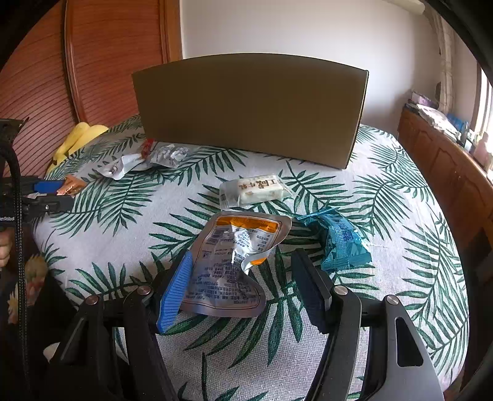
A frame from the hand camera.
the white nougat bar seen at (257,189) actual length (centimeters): 6
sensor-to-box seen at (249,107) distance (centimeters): 19
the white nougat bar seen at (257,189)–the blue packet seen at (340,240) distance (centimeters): 8
